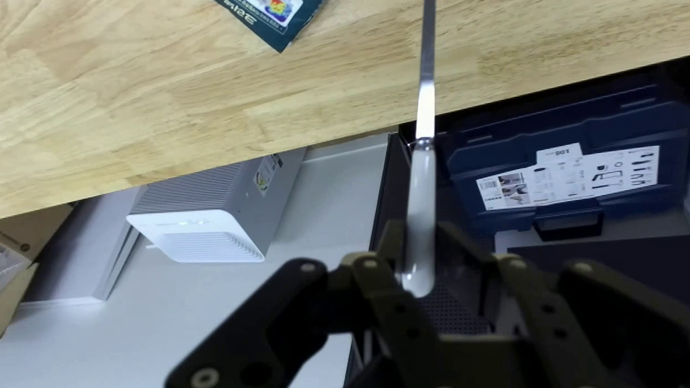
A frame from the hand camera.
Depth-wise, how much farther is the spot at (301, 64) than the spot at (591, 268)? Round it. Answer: about 30 cm
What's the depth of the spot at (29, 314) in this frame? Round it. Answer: about 165 cm
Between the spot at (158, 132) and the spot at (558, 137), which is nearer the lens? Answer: the spot at (158, 132)
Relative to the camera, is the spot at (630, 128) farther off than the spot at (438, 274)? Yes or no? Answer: yes
